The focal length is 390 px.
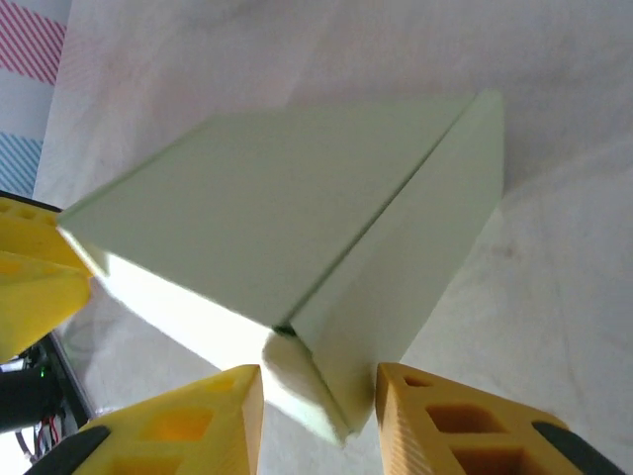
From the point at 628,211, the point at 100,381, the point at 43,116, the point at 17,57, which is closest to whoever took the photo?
the point at 628,211

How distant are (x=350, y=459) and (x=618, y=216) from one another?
14.4 cm

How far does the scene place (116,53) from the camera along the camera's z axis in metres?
0.397

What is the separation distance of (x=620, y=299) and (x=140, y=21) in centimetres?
42.0

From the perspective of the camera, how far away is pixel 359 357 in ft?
0.285

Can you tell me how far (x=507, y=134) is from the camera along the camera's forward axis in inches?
5.60

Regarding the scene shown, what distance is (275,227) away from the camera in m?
0.099

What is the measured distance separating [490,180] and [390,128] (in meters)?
0.036

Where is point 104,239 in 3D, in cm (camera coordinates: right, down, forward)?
(-7.1, 0.0, 13.3)

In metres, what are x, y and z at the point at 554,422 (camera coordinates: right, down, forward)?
(0.040, 0.030, 0.063)

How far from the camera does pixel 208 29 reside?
0.932 feet

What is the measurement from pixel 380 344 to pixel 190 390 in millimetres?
44

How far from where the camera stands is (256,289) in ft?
0.274

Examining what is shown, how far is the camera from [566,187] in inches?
5.07

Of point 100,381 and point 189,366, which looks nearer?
point 189,366

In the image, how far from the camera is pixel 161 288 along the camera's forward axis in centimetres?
10.8

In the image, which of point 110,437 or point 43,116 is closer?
point 110,437
